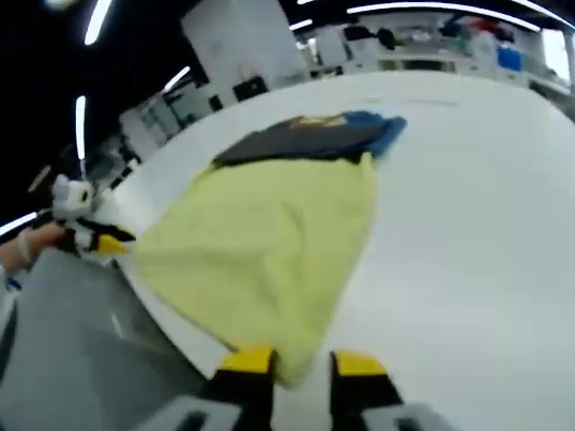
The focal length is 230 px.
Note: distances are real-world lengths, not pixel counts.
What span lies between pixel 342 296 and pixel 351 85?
0.810m

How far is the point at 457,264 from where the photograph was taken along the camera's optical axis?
12.5 cm

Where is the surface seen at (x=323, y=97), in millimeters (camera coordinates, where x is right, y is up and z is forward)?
(109, 377, 636)

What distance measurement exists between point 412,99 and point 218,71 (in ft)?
10.284

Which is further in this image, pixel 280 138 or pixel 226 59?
pixel 226 59

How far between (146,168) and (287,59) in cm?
223.2

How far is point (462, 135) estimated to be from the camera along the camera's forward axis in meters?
0.247

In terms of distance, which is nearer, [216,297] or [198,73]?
[216,297]

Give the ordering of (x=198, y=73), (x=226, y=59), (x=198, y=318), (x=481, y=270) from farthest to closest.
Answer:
1. (x=198, y=73)
2. (x=226, y=59)
3. (x=198, y=318)
4. (x=481, y=270)

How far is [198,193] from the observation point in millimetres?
372

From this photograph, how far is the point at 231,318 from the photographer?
0.158 m

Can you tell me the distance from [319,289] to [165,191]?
1.620 feet

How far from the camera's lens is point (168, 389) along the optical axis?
0.126 m

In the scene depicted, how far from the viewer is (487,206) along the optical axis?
14.7 cm

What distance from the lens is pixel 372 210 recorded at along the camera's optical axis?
193mm

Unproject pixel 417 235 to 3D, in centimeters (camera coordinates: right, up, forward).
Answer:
(10.3, -1.4, 15.8)

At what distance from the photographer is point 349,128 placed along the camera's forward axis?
1.092 feet

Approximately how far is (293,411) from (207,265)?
6.38 inches

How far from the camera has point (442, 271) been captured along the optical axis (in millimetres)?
127

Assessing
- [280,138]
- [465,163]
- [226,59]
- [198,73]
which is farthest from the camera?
[198,73]

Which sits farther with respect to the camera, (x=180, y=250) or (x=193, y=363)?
(x=180, y=250)

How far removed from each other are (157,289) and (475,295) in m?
0.308

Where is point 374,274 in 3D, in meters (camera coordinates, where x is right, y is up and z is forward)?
(0.062, -0.041, 0.148)
